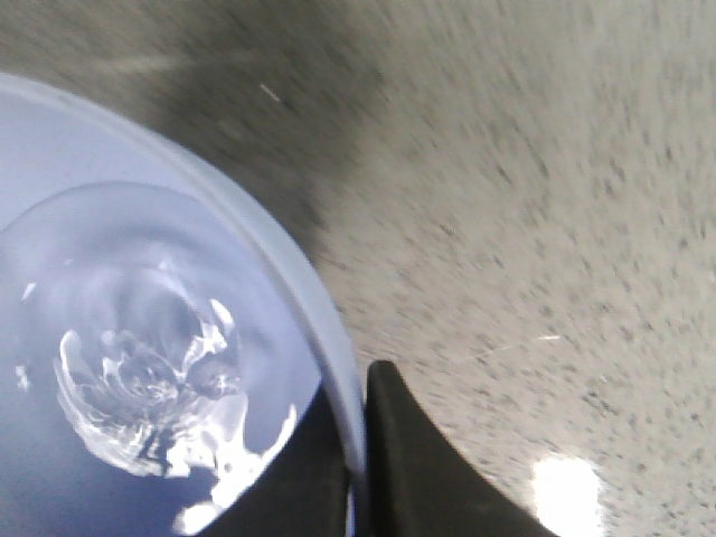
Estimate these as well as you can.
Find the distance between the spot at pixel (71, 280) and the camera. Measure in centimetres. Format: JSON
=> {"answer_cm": 14.8}
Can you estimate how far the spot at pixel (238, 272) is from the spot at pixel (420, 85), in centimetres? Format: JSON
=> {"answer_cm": 9.1}
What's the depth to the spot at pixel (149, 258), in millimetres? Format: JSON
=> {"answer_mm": 147}
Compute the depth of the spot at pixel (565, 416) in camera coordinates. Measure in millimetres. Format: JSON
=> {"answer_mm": 189}
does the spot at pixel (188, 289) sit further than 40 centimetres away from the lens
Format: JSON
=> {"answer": false}
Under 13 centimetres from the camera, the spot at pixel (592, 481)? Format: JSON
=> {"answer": false}
